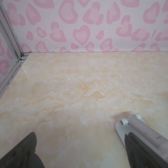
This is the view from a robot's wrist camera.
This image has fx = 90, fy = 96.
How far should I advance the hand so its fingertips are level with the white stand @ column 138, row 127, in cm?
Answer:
Estimated 5.3 cm.
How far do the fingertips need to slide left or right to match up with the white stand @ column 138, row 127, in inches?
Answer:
From here, 4.1 in right.
